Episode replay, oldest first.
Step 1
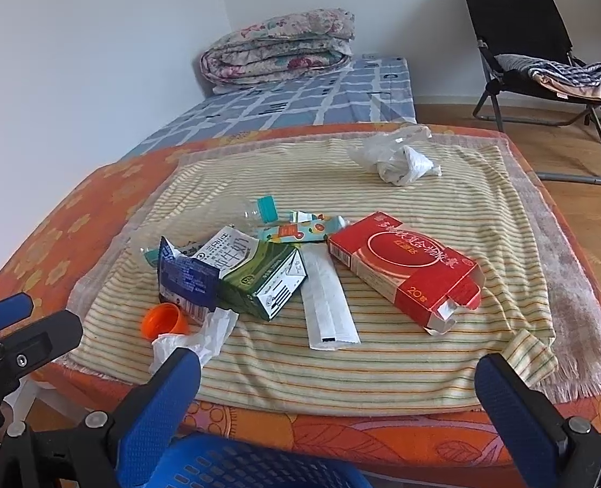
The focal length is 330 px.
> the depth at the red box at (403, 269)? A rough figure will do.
0.29 m
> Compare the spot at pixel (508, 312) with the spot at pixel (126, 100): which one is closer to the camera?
the spot at pixel (508, 312)
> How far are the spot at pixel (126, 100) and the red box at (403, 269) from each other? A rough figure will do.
1.24 m
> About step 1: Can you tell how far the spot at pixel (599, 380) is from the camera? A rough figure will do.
0.18 m
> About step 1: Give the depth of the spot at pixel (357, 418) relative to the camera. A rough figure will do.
0.22 m
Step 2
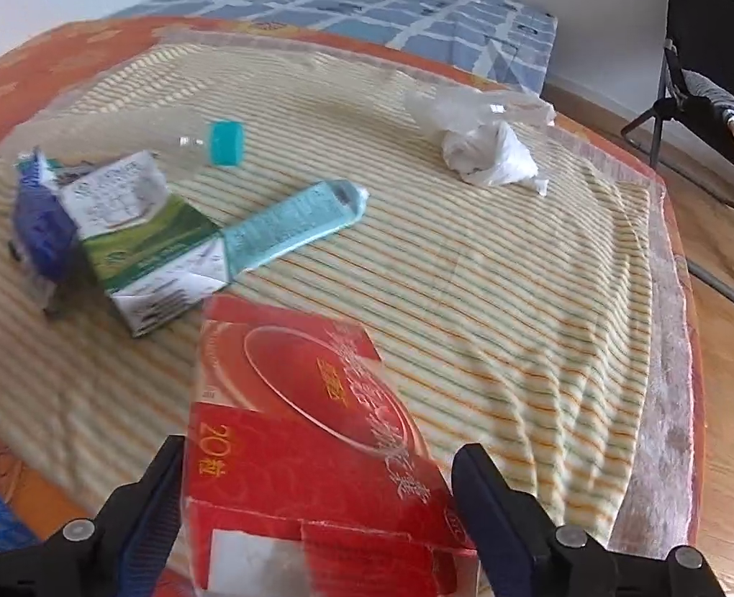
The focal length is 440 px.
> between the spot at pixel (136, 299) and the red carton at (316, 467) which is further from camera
the spot at pixel (136, 299)
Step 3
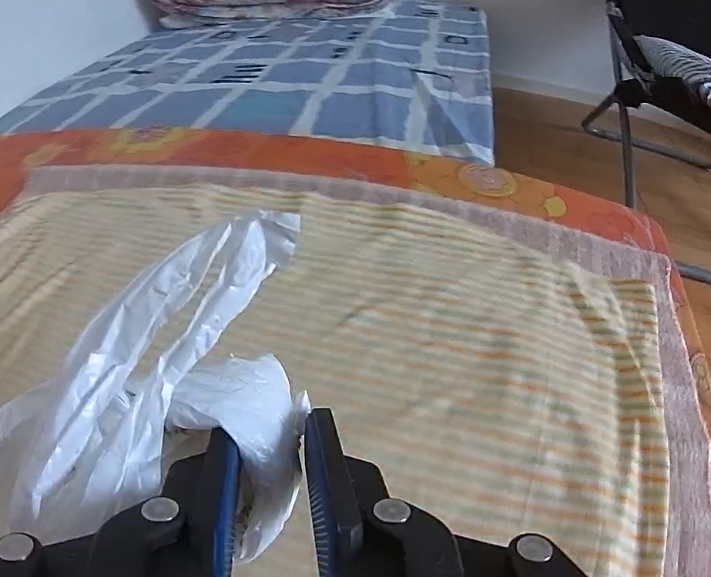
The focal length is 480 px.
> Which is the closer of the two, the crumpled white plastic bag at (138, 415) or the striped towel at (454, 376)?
the crumpled white plastic bag
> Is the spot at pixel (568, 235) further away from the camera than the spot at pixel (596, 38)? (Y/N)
N
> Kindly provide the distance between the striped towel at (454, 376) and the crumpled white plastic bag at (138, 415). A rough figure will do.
0.21 m
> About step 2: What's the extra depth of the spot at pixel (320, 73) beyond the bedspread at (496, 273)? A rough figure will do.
0.15 m
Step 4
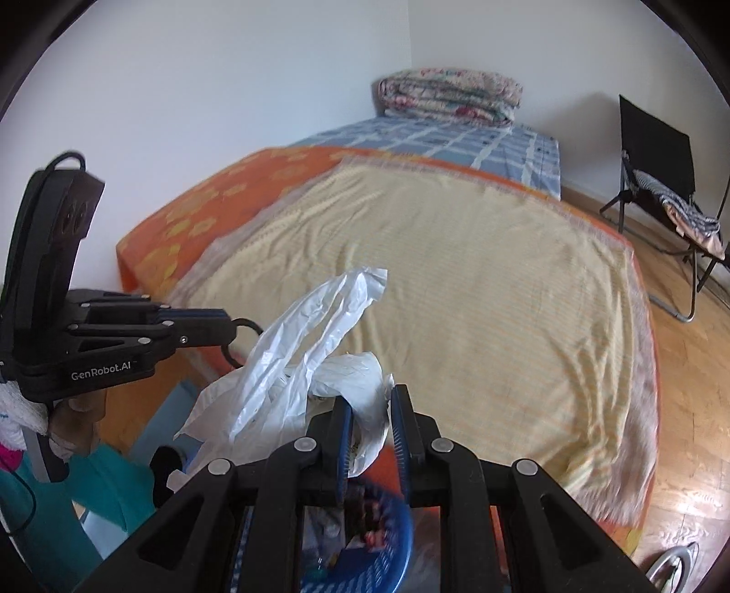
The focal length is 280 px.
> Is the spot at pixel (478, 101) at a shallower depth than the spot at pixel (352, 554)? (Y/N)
N
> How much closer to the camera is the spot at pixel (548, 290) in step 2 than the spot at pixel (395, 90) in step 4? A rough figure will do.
0.85 m
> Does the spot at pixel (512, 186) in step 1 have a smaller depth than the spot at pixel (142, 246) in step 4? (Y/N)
Y
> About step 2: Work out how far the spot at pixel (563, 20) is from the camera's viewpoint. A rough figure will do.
1.35 m
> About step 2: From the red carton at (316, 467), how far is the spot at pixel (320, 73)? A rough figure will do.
0.44 m
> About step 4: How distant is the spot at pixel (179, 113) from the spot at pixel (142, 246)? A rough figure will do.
0.47 m
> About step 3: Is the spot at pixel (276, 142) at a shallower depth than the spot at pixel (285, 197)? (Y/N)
N
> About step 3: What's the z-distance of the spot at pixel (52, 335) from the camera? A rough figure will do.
0.28 m
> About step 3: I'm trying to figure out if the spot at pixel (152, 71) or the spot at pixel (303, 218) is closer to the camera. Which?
the spot at pixel (303, 218)
